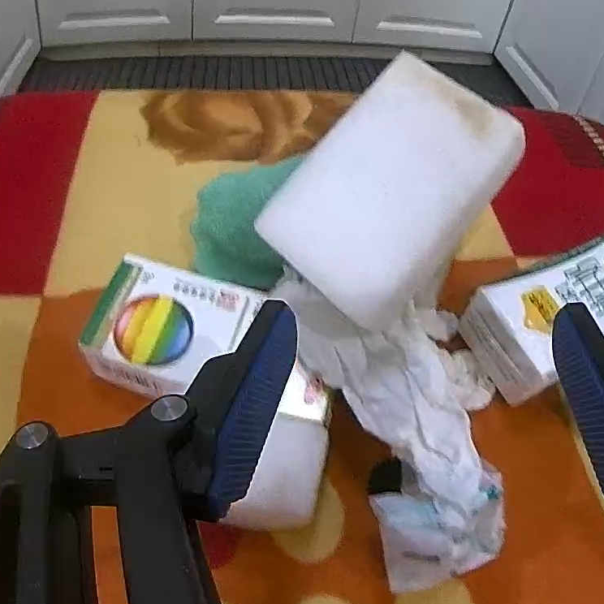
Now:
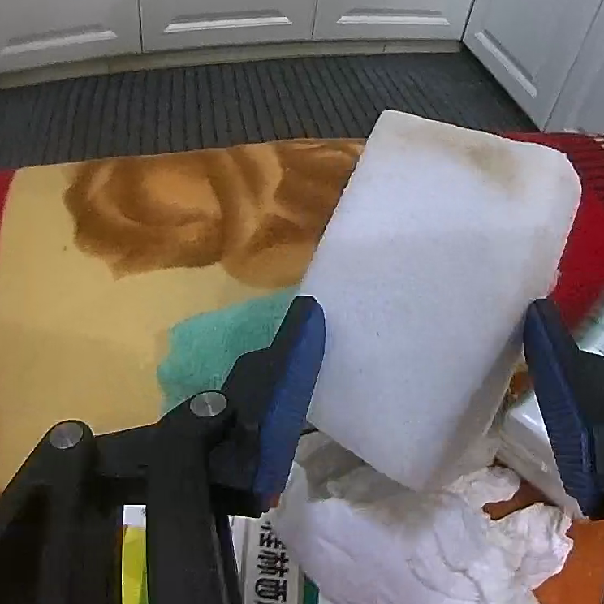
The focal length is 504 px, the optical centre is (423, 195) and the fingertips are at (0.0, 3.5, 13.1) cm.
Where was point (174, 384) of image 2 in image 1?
[201, 237]
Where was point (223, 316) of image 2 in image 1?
[243, 179]
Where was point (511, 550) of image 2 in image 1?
[443, 373]
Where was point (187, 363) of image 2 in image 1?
[211, 220]
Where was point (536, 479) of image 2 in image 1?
[475, 347]
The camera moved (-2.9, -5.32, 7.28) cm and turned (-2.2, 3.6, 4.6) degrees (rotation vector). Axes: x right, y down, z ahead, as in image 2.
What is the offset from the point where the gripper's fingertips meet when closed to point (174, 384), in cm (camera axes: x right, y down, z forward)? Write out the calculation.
Same point in image 1: (201, 237)
Lens distortion: too large to triangulate
Depth by eye ≈ 15.2 cm
Right of the camera ≈ -8.7 cm
Down from the camera ≈ 6.6 cm
From the fingertips = (right, down, depth) − fingertips = (-8.7, 6.6, 15.2) − (0.0, 3.5, 13.1) = (-8.7, 3.1, 2.1) cm
If I closed now, would that point be between the fingertips? no
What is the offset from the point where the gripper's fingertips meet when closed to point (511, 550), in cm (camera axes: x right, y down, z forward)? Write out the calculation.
Same point in image 1: (443, 373)
Lens distortion: too large to triangulate
Depth by eye ≈ 13.0 cm
Right of the camera ≈ 2.8 cm
Down from the camera ≈ 11.3 cm
From the fingertips = (right, down, depth) − fingertips = (2.8, 11.3, 13.0) − (0.0, 3.5, 13.1) = (2.8, 7.8, -0.1) cm
If I closed now, would that point be between the fingertips? no
